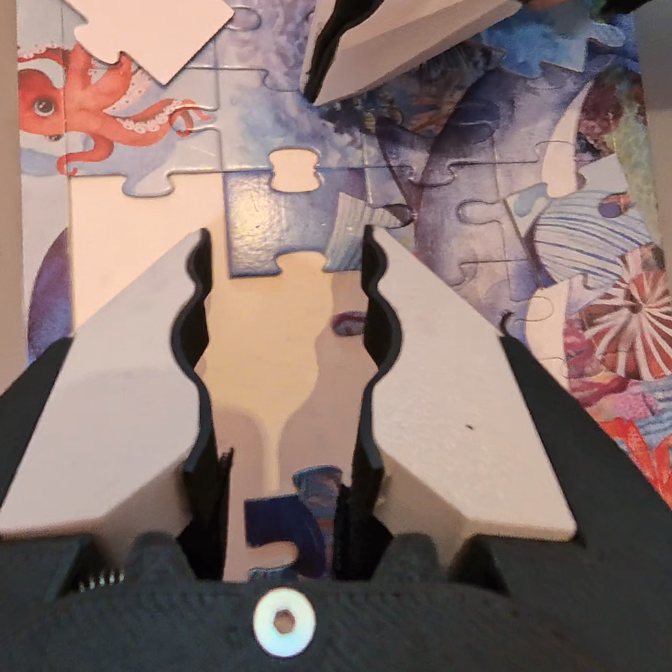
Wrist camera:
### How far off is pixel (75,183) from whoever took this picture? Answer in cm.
The depth is 13.8 cm.

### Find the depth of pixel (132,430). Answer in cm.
Looks like 7.3 cm.

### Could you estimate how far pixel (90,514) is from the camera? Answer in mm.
Maybe 63 mm.

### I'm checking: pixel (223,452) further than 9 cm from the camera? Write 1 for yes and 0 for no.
1

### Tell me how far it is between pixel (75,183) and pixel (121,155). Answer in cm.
Roughly 1.6 cm in a straight line.

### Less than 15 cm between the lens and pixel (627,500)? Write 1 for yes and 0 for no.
1

